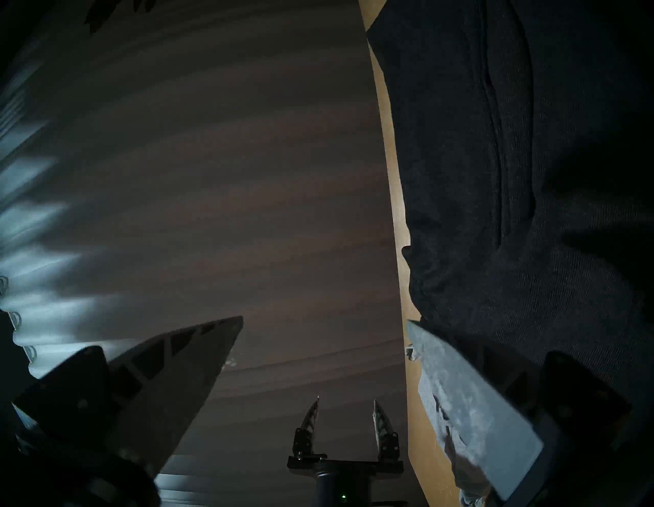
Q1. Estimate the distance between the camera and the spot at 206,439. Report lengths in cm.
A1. 117.4 cm

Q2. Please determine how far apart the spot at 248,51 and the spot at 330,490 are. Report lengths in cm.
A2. 116.3 cm

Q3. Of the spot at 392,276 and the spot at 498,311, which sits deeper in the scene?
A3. The spot at 392,276

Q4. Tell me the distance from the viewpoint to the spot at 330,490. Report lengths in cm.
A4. 24.3 cm

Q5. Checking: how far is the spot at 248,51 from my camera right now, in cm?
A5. 78.7 cm

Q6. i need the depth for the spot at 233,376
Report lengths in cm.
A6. 109.9 cm

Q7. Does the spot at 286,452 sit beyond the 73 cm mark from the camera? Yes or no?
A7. Yes

